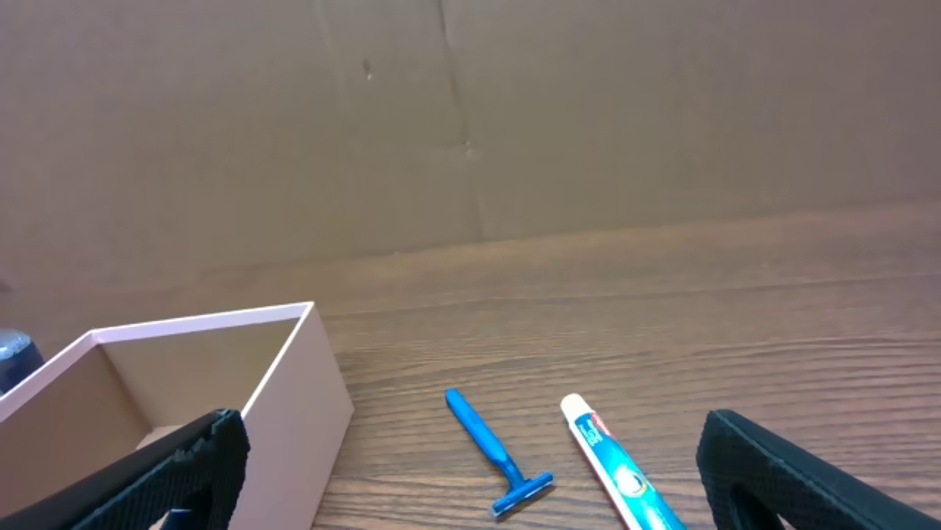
The toothpaste at 615,470 within 18 inches of the fingers' ends? (Y/N)
Answer:
Y
